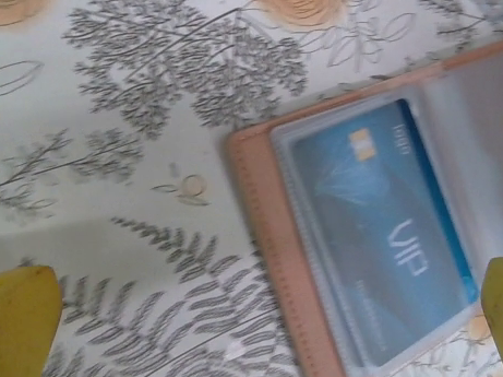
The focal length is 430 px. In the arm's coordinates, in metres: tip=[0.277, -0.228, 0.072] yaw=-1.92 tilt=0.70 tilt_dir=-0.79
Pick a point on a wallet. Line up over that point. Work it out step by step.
Wallet: pixel (456, 149)
Spot straight below the gripper: (213, 254)
Gap right in the picture: about 0.100 m
Gap up in the picture: about 0.038 m
Picture right, in the arm's axes = (cos(yaw), sin(yaw)) = (cos(-1.92), sin(-1.92)) = (-0.342, -0.940)
Picture up, in the arm's axes = (-sin(yaw), cos(yaw)) = (0.940, -0.342)
Move = gap right * picture right + gap up * picture up = 0.100 * (-0.342, -0.940) + 0.038 * (0.940, -0.342) = (0.002, -0.107) m
Goal = tip + move = (0.277, -0.228) + (0.002, -0.107) = (0.279, -0.335) m
Distance to move = sqrt(0.002^2 + (-0.107)^2) = 0.107 m
Lined up before moving (within 0.02 m)? 0.107 >= 0.02, so no
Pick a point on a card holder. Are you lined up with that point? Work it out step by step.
Card holder: pixel (488, 110)
Spot straight below the gripper: (213, 254)
Gap right in the picture: about 0.119 m
Gap up in the picture: about 0.055 m
Picture right, in the arm's axes = (cos(yaw), sin(yaw)) = (cos(-1.92), sin(-1.92)) = (-0.342, -0.940)
Picture up, in the arm's axes = (-sin(yaw), cos(yaw)) = (0.940, -0.342)
Move = gap right * picture right + gap up * picture up = 0.119 * (-0.342, -0.940) + 0.055 * (0.940, -0.342) = (0.011, -0.131) m
Goal = tip + move = (0.277, -0.228) + (0.011, -0.131) = (0.288, -0.359) m
Distance to move = sqrt(0.011^2 + (-0.131)^2) = 0.131 m
Lined up (within 0.02 m)? 0.131 >= 0.02, so no
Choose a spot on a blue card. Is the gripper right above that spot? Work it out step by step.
Blue card: pixel (397, 268)
Spot straight below the gripper: (213, 254)
Gap right in the picture: about 0.067 m
Gap up in the picture: about -0.008 m
Picture right, in the arm's axes = (cos(yaw), sin(yaw)) = (cos(-1.92), sin(-1.92)) = (-0.342, -0.940)
Picture up, in the arm's axes = (-sin(yaw), cos(yaw)) = (0.940, -0.342)
Move = gap right * picture right + gap up * picture up = 0.067 * (-0.342, -0.940) + (-0.008) * (0.940, -0.342) = (-0.030, -0.060) m
Goal = tip + move = (0.277, -0.228) + (-0.030, -0.060) = (0.247, -0.288) m
Distance to move = sqrt((-0.030)^2 + (-0.060)^2) = 0.067 m
Lined up (within 0.02 m)? 0.067 >= 0.02, so no
